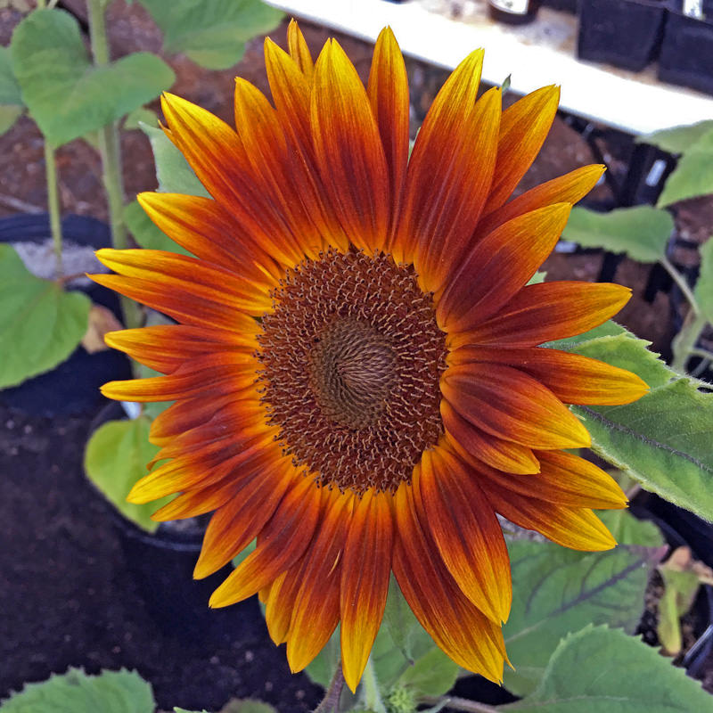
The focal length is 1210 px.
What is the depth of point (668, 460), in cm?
28.0
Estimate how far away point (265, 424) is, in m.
0.346
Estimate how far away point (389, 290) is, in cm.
33.0
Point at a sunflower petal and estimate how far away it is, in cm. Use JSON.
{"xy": [350, 149], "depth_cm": 29.1}
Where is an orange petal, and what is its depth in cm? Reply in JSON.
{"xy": [449, 175], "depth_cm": 27.8}
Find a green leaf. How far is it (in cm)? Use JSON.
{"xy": [77, 77], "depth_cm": 44.1}
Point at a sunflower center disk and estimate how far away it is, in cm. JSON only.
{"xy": [354, 369], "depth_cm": 32.8}
